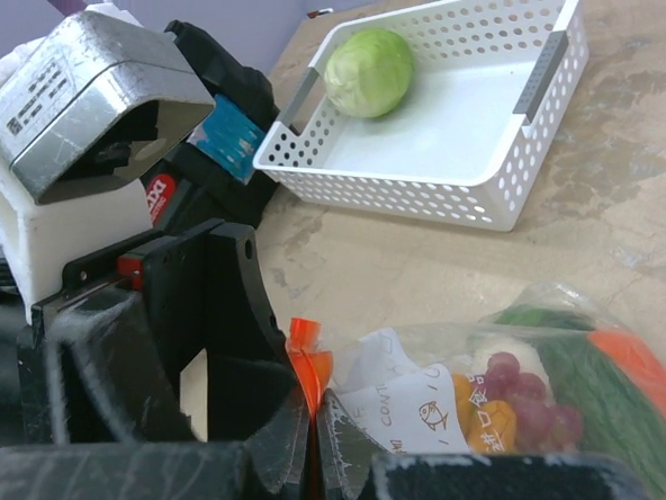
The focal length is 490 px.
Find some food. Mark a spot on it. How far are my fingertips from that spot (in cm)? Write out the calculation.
Where the fingertips would meet: pixel (312, 397), depth ≈ 14.6 cm
Food: pixel (369, 68), depth ≈ 49.9 cm
Forward = object depth - fingertip depth = 49.9 - 14.6 = 35.3 cm
Right of the fingertips ≈ 5.3 cm
Down from the fingertips ≈ -24.9 cm
Total distance = √(forward² + right² + down²) = √(35.3² + 5.3² + (-24.9)²) = 43.5 cm
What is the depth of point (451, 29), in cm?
49.4
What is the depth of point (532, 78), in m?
0.363
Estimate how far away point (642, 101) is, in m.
0.393
